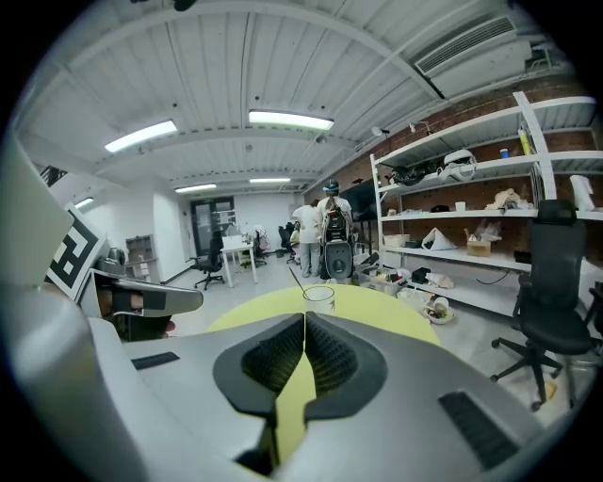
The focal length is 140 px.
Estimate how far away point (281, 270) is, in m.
3.864
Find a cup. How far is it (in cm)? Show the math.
Pixel: (325, 303)
Edge pixels: (304, 300), (334, 300)
Span in pixels = 334 − 304 = 30 px
Physical span ≈ 7.7 cm
Depth = focal length × physical span / span in pixels = 140 × 7.7 / 30 = 35.9 cm
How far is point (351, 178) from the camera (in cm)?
369.7
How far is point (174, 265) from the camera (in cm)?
382.4
